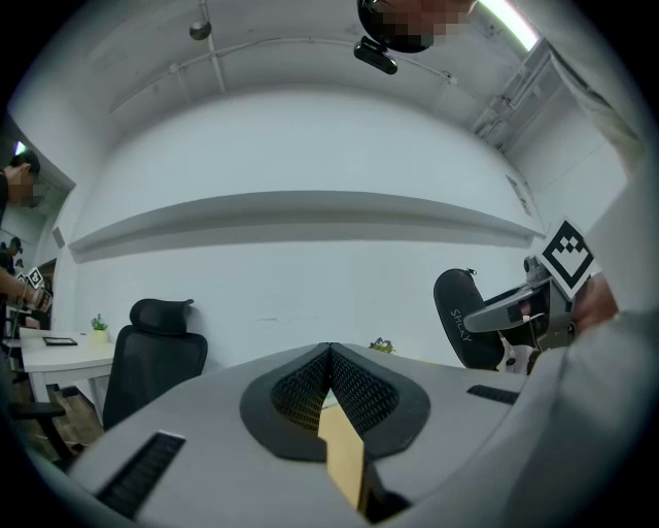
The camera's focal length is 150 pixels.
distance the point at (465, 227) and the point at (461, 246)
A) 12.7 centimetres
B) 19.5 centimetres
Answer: B)
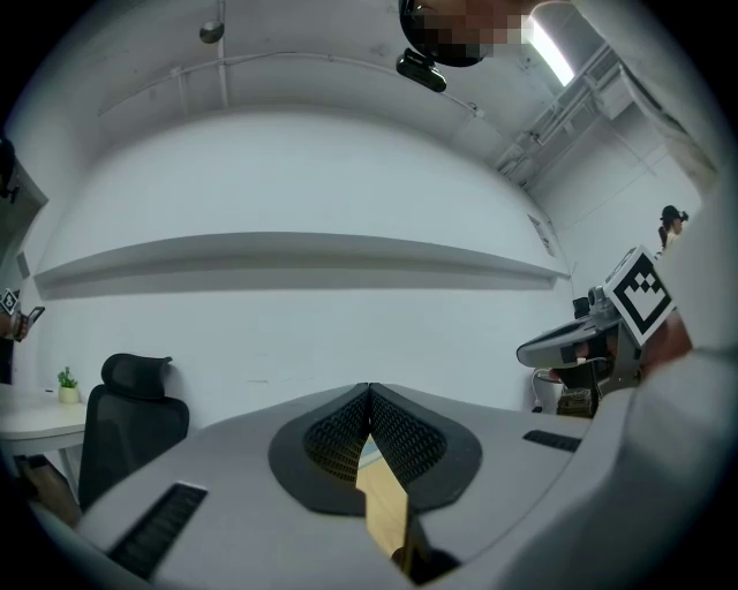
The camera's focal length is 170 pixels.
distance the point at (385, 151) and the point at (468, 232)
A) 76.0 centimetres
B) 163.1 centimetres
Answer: A)
